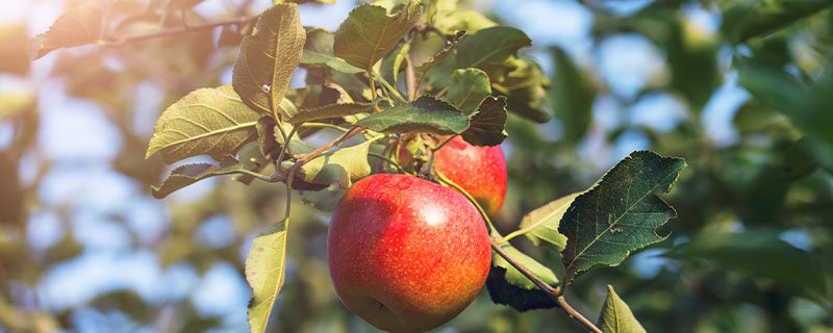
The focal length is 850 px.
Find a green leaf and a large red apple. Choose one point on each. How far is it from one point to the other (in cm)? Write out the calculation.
Green leaf: at (758, 258), depth ≈ 52.9 cm
Large red apple: at (475, 172), depth ≈ 43.7 cm
Gap across the image ≈ 19.1 cm
Depth gap = 52.9 − 43.7 = 9.2 cm
Straight-line distance = √(gap across the image² + depth gap²) = √(19.1² + 9.2²) = 21.2 cm
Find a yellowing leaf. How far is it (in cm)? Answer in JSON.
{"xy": [203, 126], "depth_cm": 36.4}
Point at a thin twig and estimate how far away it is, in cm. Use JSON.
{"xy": [177, 31], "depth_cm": 44.8}
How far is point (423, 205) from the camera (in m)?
0.371
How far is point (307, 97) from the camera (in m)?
0.402
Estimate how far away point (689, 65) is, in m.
0.736
